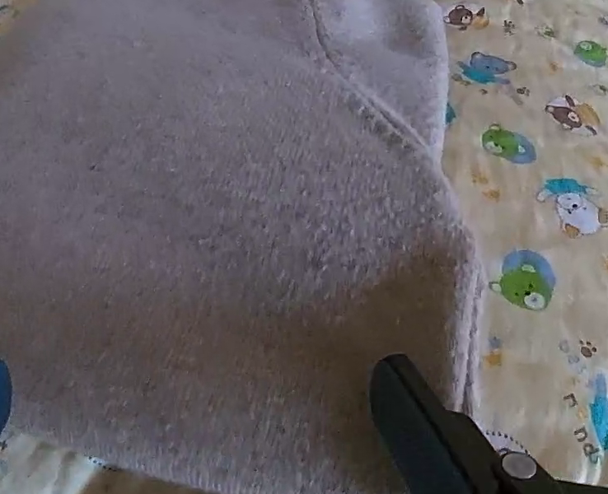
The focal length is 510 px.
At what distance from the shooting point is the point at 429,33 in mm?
235

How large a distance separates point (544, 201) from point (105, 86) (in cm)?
19.1

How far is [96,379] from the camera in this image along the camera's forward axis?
0.13 metres

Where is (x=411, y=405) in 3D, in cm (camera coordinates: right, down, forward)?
(2.3, 3.2, 9.9)

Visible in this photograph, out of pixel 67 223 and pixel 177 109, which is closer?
pixel 67 223

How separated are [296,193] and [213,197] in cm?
2.6

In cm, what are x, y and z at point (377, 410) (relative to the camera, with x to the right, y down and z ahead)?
(1.8, 3.8, 11.4)

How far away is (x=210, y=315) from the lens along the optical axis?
0.14 metres

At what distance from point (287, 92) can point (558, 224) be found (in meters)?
0.12

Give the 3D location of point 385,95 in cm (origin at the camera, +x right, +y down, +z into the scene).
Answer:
(3.5, -6.0, 19.9)

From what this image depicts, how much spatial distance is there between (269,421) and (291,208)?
64 millimetres

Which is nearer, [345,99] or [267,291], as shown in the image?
[267,291]

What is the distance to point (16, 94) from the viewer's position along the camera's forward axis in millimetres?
180

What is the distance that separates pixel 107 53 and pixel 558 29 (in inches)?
10.69

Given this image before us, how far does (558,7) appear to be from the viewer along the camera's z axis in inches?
11.28

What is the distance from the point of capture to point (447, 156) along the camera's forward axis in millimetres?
229

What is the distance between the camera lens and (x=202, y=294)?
144 millimetres

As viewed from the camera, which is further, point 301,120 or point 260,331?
point 301,120

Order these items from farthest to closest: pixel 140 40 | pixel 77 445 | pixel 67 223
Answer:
1. pixel 140 40
2. pixel 67 223
3. pixel 77 445

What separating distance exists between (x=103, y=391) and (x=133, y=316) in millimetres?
24

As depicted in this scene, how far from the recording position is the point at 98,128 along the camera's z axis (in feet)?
0.56

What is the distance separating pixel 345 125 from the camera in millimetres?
178

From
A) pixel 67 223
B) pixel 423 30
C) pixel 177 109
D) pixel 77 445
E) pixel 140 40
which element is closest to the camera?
pixel 77 445
